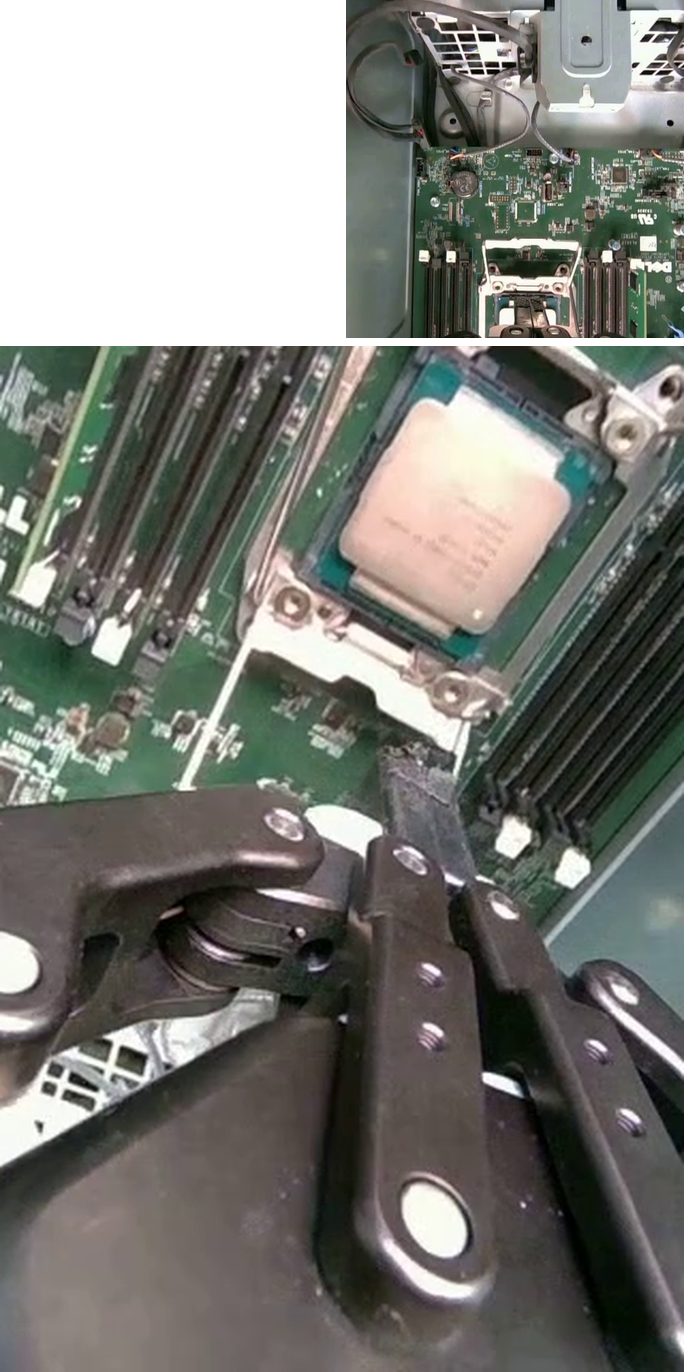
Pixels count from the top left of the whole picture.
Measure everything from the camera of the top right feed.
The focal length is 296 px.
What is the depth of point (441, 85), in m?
0.26
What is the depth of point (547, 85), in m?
0.16
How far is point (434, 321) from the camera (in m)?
0.23
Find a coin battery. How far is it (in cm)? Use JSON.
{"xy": [464, 183], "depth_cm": 23.1}
